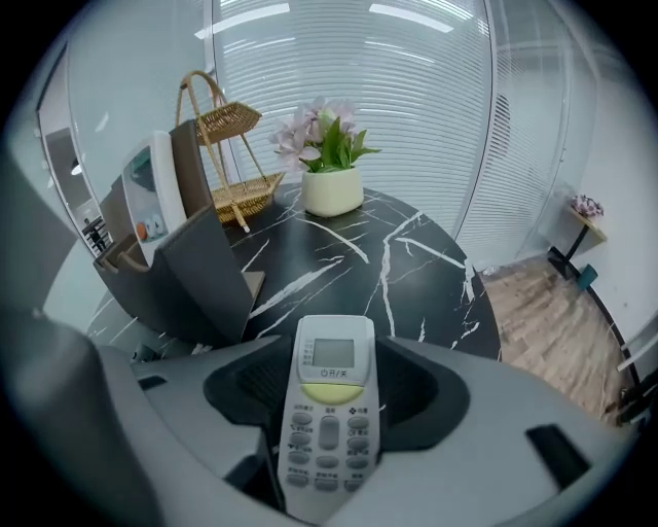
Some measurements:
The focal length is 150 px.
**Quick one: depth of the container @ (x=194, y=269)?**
About 8.0 centimeters

